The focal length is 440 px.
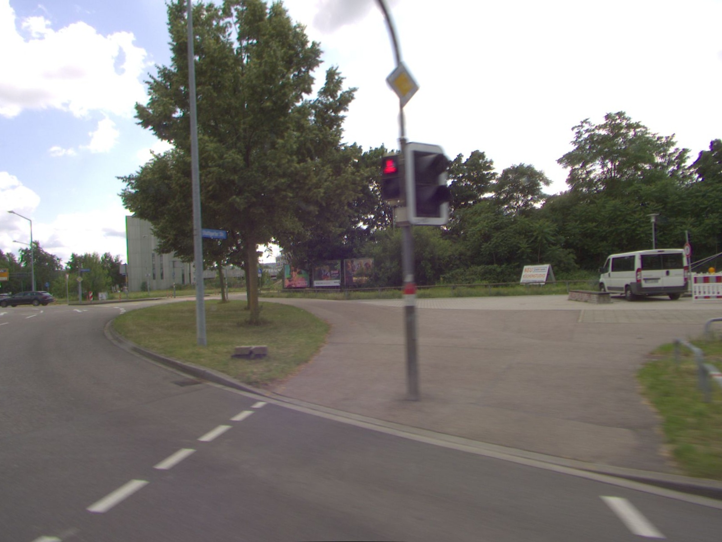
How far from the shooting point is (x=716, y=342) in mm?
8489

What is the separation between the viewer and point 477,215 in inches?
1839

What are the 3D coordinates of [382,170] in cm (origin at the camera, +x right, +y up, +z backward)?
(27, 122, -561)

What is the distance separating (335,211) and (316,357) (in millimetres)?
6535

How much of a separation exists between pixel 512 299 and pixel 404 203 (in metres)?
21.6

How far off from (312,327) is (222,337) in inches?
111

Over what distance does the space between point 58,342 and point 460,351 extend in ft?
36.9

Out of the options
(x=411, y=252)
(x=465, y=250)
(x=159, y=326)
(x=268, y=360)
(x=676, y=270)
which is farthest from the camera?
(x=465, y=250)

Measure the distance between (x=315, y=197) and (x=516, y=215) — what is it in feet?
112

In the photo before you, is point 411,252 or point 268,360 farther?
point 411,252

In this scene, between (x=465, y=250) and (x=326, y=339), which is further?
(x=465, y=250)

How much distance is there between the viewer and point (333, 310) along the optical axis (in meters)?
21.8

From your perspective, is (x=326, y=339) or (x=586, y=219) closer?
(x=326, y=339)

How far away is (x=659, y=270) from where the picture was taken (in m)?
19.4

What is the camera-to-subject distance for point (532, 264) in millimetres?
40657

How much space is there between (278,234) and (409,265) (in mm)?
21746

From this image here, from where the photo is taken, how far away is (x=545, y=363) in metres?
7.65

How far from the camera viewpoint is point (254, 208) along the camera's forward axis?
13.3m

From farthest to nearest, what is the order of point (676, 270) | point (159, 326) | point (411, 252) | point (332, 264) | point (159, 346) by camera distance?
point (332, 264) → point (411, 252) → point (676, 270) → point (159, 326) → point (159, 346)

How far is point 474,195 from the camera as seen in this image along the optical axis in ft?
163

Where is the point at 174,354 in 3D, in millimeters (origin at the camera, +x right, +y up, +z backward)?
(-3954, -1704, -9281)

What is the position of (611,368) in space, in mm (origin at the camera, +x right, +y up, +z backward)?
(3922, -1469, -7028)

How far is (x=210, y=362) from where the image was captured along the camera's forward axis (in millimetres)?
8329
